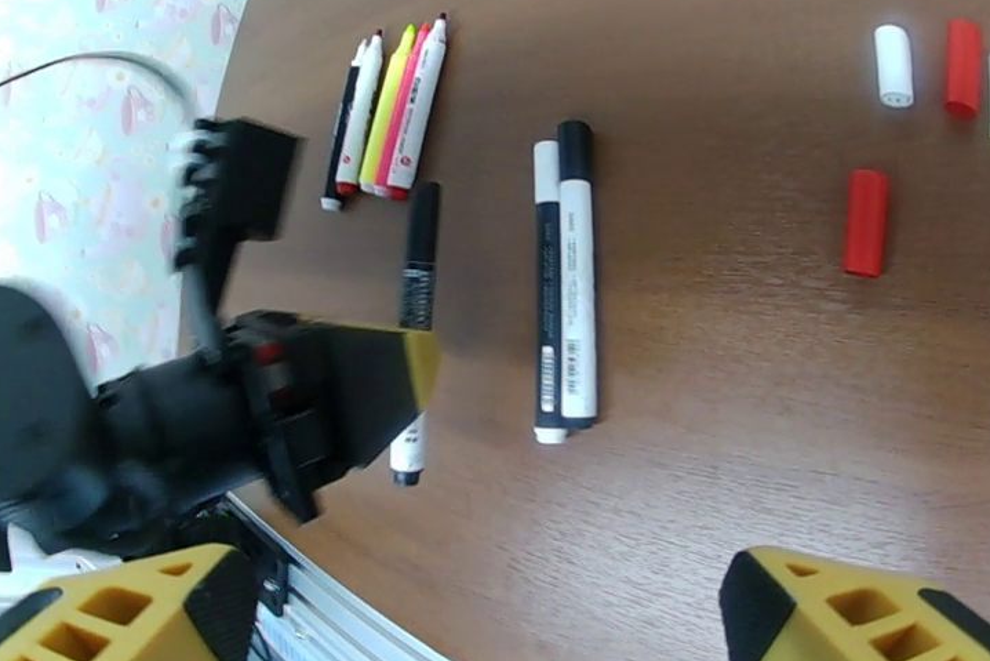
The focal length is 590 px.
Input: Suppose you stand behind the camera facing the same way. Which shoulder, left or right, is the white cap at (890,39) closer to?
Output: right
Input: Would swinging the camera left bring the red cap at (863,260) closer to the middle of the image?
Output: no
